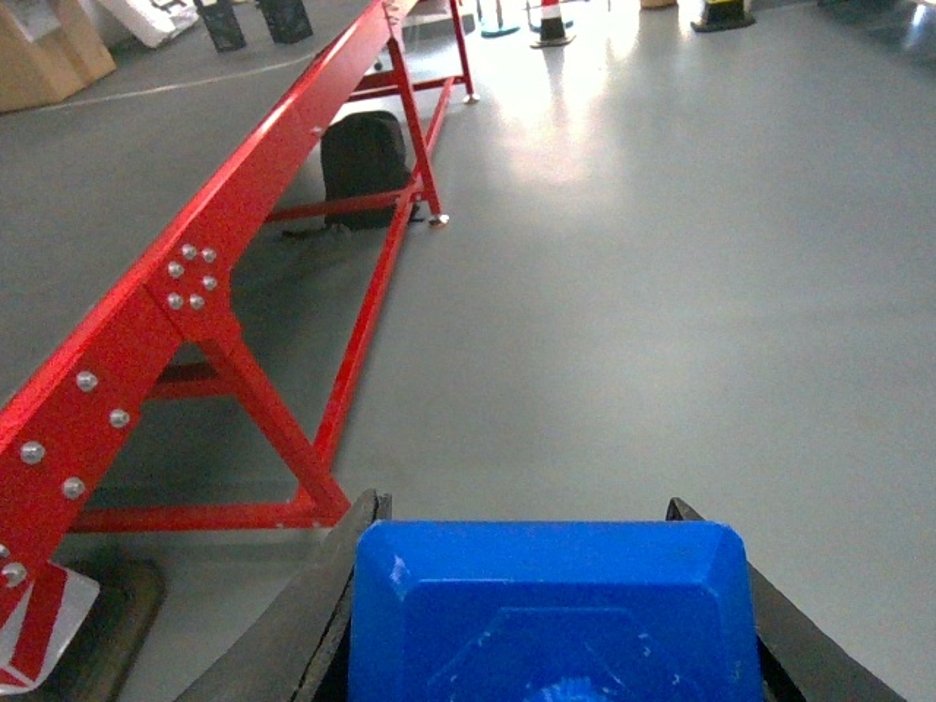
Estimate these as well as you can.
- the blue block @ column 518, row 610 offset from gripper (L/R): Left 0.5 centimeters.
